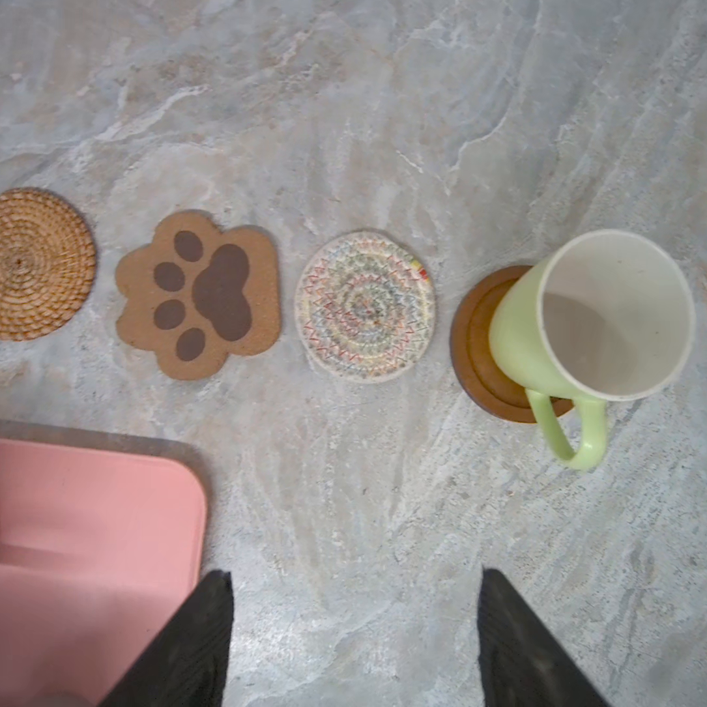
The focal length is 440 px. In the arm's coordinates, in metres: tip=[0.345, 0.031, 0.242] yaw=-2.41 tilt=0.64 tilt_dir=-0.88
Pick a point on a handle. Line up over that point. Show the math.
Handle: pixel (590, 406)
Going straight down, the gripper lands at: (340, 469)
Error right in the image ≈ 0.132 m
Error up in the image ≈ 0.042 m
Image right, in the arm's axes = (cos(yaw), sin(yaw)) = (cos(-2.41), sin(-2.41)) = (-0.744, -0.668)
Image up, in the arm's axes = (-sin(yaw), cos(yaw)) = (0.668, -0.744)
Move = error right * image right + error up * image up = 0.132 * (-0.744, -0.668) + 0.042 * (0.668, -0.744) = (-0.070, -0.119) m
New position = tip + move = (0.345, 0.031) + (-0.070, -0.119) = (0.275, -0.088) m
Distance to move = sqrt((-0.070)^2 + (-0.119)^2) = 0.138 m
Lined up already (within 0.02 m)? 0.138 >= 0.02, so no
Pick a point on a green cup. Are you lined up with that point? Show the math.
Green cup: pixel (612, 292)
Going straight down, the gripper lands at: (340, 469)
Error right in the image ≈ 0.163 m
Error up in the image ≈ 0.107 m
Image right, in the arm's axes = (cos(yaw), sin(yaw)) = (cos(-2.41), sin(-2.41)) = (-0.744, -0.668)
Image up, in the arm's axes = (-sin(yaw), cos(yaw)) = (0.668, -0.744)
Move = error right * image right + error up * image up = 0.163 * (-0.744, -0.668) + 0.107 * (0.668, -0.744) = (-0.050, -0.188) m
New position = tip + move = (0.345, 0.031) + (-0.050, -0.188) = (0.295, -0.157) m
Distance to move = sqrt((-0.050)^2 + (-0.188)^2) = 0.195 m
Lined up (within 0.02 m)? 0.195 >= 0.02, so no
